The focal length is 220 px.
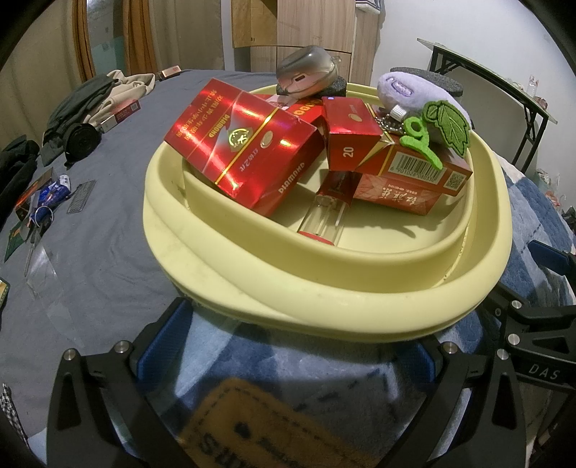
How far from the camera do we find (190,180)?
11.5cm

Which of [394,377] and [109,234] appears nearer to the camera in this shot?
[394,377]

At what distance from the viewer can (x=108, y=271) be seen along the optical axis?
115 mm

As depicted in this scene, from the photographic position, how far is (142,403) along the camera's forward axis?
4.2 cm

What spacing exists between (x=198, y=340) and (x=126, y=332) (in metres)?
0.04

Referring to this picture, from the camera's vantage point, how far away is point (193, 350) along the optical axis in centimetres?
9.0

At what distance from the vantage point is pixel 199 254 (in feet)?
0.27

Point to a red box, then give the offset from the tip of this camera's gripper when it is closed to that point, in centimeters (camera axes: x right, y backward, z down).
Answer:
[120,115], offset (-30.0, -15.0, -26.1)

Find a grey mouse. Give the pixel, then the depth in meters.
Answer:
(306, 70), 0.125 meters

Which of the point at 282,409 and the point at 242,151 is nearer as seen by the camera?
the point at 282,409

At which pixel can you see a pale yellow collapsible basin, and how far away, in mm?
(202,273), 79 mm

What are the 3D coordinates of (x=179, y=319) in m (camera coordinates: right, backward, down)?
(-0.048, -0.090, 0.036)

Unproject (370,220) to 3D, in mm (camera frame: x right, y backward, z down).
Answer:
(53, -134, -12)

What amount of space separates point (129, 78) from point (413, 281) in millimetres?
635

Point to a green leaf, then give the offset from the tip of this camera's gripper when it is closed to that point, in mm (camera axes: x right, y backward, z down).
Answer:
[449, 126], offset (82, 51, -91)

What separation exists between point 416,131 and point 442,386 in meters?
0.11

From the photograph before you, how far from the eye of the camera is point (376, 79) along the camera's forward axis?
1569mm

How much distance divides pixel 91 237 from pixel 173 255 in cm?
12.1

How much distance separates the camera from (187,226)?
90 mm

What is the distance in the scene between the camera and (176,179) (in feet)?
0.44

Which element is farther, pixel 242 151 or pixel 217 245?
pixel 242 151

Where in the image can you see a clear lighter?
(322, 219)
